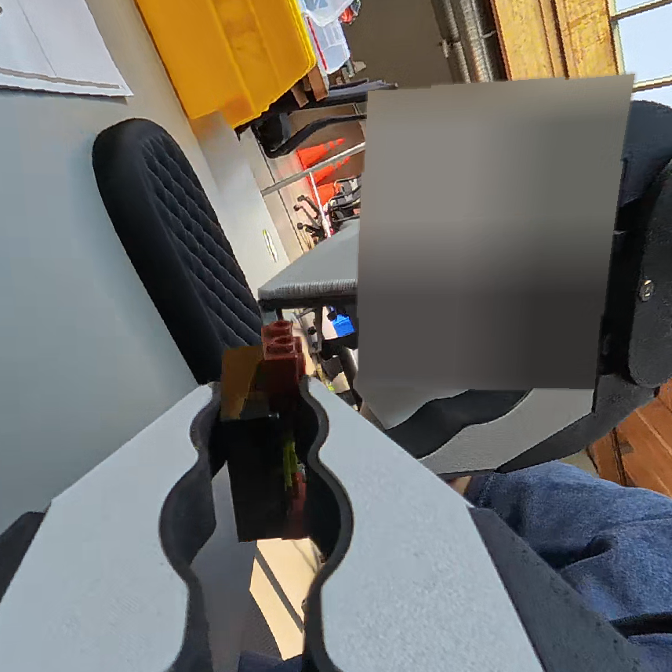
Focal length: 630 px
Of the two, the spot at [64, 110] and the spot at [118, 386], which is closest to the camera? Answer: The spot at [118, 386].
Who is nearer to the camera, the spot at [501, 622] or the spot at [666, 343]? Answer: The spot at [501, 622].
the depth at the spot at [164, 577]? [cm] Answer: 7.7 centimetres.
Please tell me the depth of the spot at [302, 270] as seen from the camera. [cm] Answer: 14.9 centimetres.
Would you say the spot at [223, 13] lies more than 90 centimetres from where the camera is? True or false? Answer: False.
Could you tell me how far apart the spot at [64, 110] and the spot at [302, 270] really are? [cm] Answer: 20.6 centimetres.
